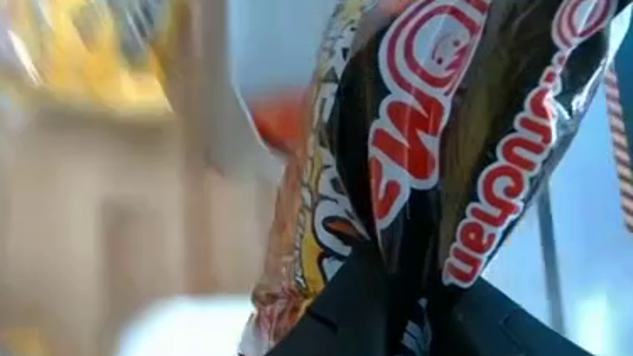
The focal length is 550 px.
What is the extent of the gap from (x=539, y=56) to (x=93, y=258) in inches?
9.85

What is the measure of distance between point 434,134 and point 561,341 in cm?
3.6

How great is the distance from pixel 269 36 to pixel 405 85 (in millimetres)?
270

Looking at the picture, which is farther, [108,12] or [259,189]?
[259,189]

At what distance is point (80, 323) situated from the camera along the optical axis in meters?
0.269

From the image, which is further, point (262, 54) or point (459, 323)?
point (262, 54)

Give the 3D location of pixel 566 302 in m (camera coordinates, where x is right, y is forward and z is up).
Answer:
(0.832, 1.777, -0.415)

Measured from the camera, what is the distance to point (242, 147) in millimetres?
298

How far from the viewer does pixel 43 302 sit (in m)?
0.263

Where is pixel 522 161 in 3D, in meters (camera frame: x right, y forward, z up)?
(0.031, 0.082, 0.003)

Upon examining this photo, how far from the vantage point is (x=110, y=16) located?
0.299 m

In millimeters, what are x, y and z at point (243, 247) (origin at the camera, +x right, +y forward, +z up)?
(-41, 318, -40)

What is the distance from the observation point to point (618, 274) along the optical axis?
1956 millimetres

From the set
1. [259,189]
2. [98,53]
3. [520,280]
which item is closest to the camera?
[98,53]

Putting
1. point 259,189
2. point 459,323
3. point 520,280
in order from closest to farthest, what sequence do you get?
point 459,323 < point 259,189 < point 520,280

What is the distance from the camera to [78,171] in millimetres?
280

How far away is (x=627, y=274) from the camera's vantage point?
198.1 cm

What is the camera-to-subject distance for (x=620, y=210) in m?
2.031

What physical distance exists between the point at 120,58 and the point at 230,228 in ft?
0.359

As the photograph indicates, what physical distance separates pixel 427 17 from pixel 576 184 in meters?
2.043

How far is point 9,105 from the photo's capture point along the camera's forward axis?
0.269 metres

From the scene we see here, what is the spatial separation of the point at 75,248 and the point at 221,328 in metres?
0.086

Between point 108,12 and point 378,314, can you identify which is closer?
point 378,314
